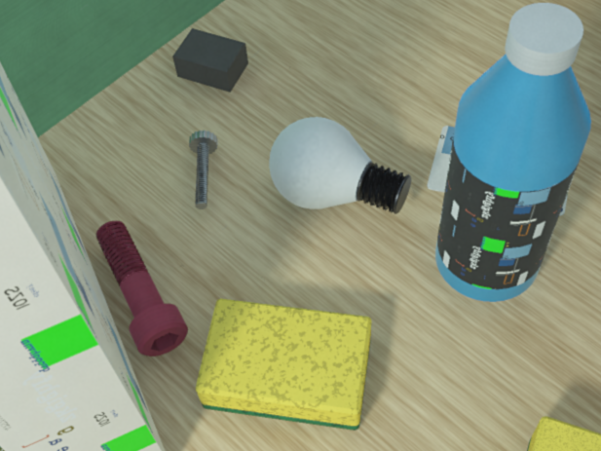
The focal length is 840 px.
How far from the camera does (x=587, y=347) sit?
47.9 cm

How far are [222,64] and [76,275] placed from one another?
265mm

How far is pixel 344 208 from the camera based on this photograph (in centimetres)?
54.0

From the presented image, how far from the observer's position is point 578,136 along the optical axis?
0.39 metres

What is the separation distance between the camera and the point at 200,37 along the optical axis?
23.68 inches

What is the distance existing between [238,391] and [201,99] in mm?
237

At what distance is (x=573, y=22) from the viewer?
361 mm

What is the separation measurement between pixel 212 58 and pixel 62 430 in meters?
0.31

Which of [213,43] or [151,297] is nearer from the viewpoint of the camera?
[151,297]

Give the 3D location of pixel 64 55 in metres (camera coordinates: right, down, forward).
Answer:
(-0.266, -0.193, 0.946)

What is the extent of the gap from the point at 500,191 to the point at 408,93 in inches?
7.80

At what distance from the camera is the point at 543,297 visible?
498mm

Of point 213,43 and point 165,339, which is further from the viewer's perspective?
point 213,43

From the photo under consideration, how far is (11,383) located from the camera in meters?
0.32

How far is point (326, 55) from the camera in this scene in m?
0.61

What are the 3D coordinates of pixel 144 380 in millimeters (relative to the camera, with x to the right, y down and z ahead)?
(-90, 89, 482)
